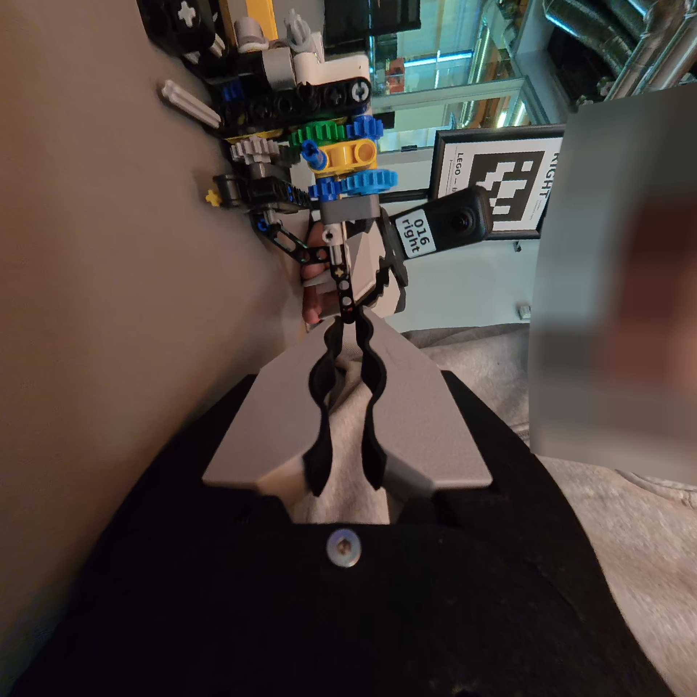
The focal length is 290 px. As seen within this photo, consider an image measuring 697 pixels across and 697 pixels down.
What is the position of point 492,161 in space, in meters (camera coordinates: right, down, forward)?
(0.326, -0.423, 0.660)

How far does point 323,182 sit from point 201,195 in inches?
1.63

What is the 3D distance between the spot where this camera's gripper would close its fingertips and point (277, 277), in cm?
4.8

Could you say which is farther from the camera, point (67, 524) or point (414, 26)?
point (414, 26)

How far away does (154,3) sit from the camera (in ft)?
0.234

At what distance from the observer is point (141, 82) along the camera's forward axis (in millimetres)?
72

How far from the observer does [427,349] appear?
373mm

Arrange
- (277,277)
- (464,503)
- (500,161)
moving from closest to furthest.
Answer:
(464,503), (277,277), (500,161)

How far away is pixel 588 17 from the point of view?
2.445 meters

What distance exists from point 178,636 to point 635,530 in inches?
13.02

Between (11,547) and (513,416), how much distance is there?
0.347m

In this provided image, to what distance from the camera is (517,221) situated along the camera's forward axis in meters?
0.748

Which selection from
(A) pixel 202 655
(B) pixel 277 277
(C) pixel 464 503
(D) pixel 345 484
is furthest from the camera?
(D) pixel 345 484

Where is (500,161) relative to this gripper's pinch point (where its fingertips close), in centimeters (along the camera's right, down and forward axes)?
(34.2, -40.7, 50.7)

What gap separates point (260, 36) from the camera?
9.3cm

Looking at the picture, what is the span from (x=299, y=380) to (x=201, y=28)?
99 millimetres

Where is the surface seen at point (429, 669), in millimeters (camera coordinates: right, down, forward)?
(11, 42, 38)

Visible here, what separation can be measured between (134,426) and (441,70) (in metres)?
6.178

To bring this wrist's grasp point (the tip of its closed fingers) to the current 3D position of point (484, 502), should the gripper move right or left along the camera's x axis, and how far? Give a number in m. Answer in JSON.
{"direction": "right", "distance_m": 0.028}

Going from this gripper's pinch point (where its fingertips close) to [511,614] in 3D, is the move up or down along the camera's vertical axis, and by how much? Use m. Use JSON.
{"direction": "down", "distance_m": 0.053}

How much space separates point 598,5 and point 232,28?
4.246 m

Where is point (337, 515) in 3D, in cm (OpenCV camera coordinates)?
(-0.9, 13.3, 23.3)

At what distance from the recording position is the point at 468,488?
2.51 inches

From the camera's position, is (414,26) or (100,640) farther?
(414,26)

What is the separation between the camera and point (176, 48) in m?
0.080

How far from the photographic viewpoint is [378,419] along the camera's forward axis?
0.262 feet
